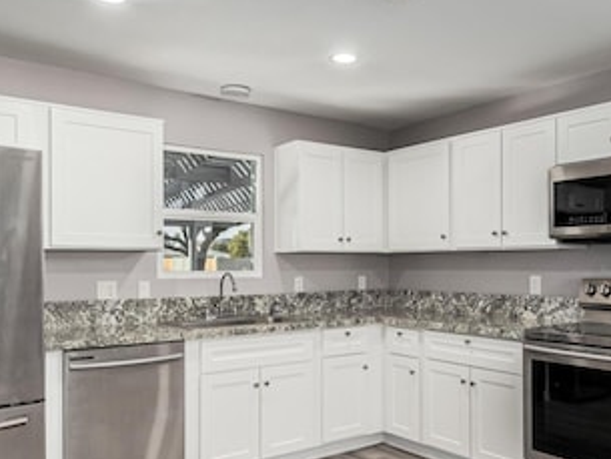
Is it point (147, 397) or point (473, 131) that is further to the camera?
point (473, 131)

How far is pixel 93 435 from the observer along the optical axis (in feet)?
10.6

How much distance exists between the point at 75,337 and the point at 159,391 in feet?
1.81

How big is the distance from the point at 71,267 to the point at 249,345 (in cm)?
118

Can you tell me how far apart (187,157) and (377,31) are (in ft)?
5.86

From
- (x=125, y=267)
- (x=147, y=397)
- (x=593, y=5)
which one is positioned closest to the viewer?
(x=593, y=5)

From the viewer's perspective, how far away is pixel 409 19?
303 cm

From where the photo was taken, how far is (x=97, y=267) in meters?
3.91

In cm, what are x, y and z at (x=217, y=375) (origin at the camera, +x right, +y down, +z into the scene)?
(-52, 88, 365)

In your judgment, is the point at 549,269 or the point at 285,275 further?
the point at 285,275

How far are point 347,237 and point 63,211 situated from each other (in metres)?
2.07

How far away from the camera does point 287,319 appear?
4.41m

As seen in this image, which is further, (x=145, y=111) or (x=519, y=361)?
(x=145, y=111)

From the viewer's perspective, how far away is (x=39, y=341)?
2902 millimetres

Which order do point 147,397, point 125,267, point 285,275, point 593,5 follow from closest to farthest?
point 593,5
point 147,397
point 125,267
point 285,275

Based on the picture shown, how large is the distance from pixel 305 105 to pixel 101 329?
217 centimetres

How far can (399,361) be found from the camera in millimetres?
4249

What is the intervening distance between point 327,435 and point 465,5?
280 centimetres

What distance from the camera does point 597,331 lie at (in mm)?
3282

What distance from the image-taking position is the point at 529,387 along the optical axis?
324cm

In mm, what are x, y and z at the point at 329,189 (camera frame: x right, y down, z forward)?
(192, -297, 4650)

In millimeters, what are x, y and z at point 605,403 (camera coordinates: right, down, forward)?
(1476, 857, 2864)

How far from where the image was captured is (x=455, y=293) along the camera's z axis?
4.68 m
